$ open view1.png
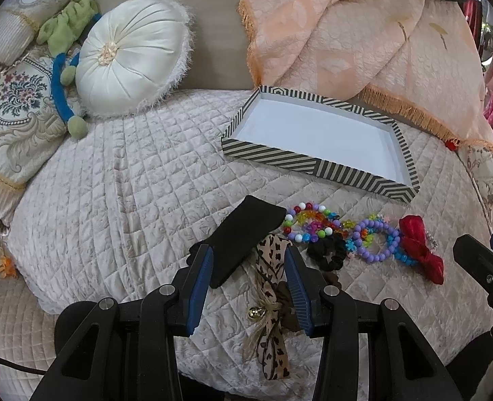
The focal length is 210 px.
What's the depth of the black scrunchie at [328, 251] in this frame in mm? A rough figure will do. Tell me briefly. The black scrunchie at [328, 251] sits about 212mm away.
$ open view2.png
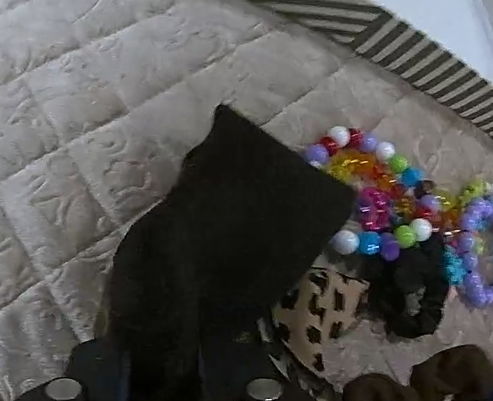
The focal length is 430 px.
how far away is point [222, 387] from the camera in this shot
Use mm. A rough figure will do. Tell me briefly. That's 76mm.
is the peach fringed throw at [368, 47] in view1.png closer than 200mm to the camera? no
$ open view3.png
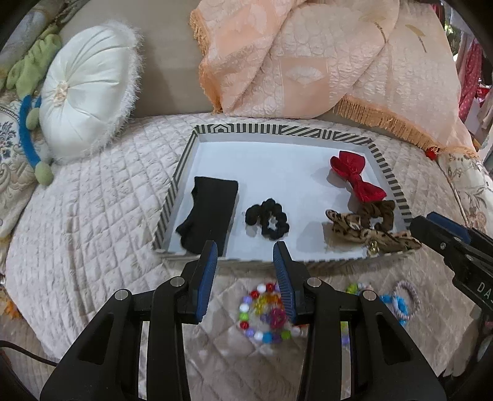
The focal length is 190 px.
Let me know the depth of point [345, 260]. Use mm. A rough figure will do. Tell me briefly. Roughly 163mm.
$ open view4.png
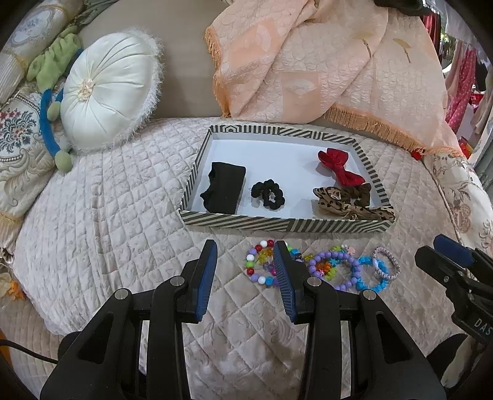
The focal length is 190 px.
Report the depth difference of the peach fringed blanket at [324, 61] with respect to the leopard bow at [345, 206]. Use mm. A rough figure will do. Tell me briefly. Around 72mm deeper.
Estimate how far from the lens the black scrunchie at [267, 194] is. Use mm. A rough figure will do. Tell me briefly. Roughly 285mm.
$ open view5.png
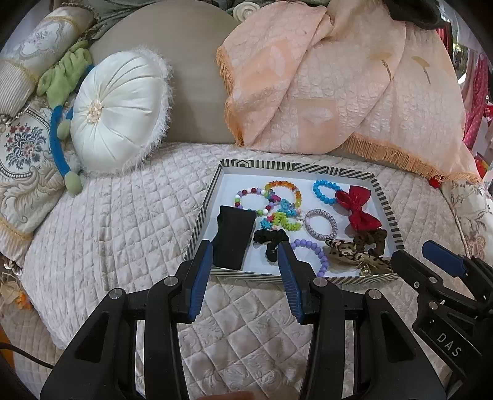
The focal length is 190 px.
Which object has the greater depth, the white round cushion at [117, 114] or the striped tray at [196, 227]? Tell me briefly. The white round cushion, by depth.
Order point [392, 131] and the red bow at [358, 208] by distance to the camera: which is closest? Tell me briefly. The red bow at [358, 208] is nearer the lens.
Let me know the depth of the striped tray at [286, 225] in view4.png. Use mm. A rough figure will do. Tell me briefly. Approximately 244mm.
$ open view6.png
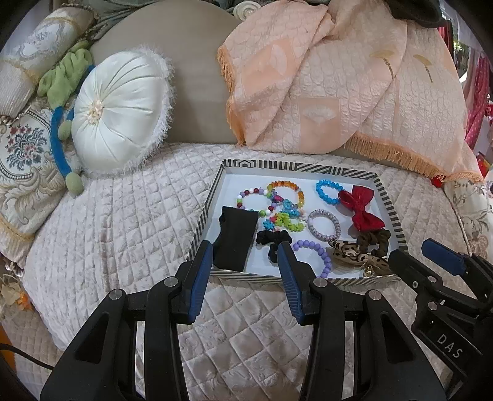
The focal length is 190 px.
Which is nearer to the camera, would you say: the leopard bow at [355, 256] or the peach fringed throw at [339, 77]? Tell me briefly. The leopard bow is in front.
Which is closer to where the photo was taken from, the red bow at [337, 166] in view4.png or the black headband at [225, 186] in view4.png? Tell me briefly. That's the black headband.
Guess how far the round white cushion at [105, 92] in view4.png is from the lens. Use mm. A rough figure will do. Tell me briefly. Around 321mm.
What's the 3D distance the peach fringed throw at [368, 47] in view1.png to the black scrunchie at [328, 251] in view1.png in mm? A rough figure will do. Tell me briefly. About 472mm apart.
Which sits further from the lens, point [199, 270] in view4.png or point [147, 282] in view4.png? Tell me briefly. I'd go with point [147, 282] in view4.png.
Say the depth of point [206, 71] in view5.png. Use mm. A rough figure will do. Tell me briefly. It's about 405mm away.
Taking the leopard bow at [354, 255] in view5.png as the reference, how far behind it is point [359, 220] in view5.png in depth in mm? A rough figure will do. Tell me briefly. That's about 39mm.
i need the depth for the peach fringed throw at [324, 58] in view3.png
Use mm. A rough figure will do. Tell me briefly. Roughly 271mm from the viewpoint.
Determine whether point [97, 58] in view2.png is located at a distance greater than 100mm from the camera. yes
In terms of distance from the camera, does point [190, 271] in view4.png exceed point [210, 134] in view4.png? no
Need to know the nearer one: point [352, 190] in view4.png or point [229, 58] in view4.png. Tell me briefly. The closer one is point [352, 190] in view4.png.
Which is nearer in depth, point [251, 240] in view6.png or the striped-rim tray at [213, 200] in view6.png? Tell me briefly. Point [251, 240] in view6.png, I think.
